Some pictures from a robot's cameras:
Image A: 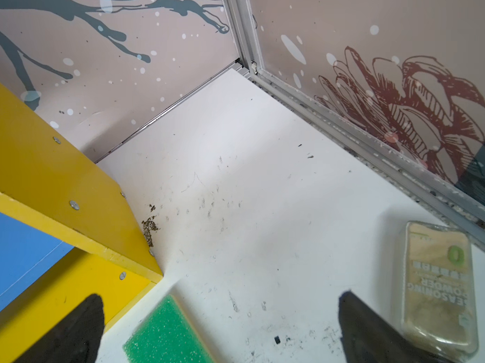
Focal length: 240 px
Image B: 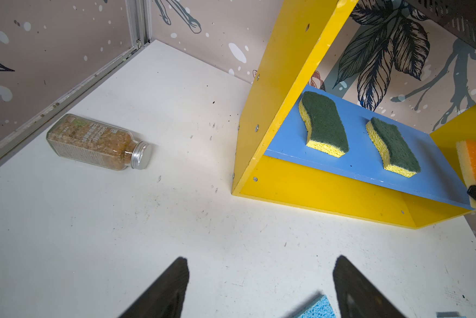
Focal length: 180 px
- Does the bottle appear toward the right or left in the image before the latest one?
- Right.
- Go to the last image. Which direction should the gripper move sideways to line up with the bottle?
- Left.
